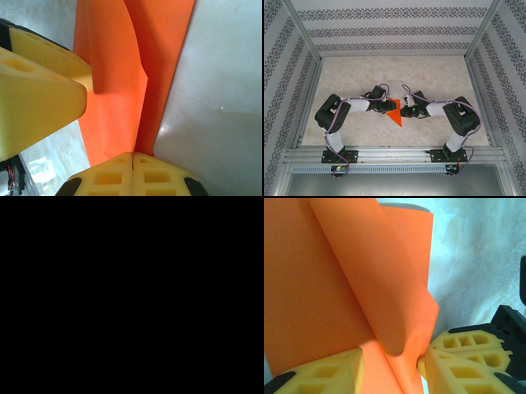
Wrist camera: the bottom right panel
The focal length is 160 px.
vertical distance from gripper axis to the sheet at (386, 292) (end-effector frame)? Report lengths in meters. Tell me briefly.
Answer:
0.037 m up relative to the gripper axis.
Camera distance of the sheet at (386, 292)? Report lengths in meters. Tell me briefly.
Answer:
Roughly 0.086 m.
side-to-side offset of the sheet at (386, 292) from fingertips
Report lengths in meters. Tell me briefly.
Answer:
From here, 0.004 m to the left.
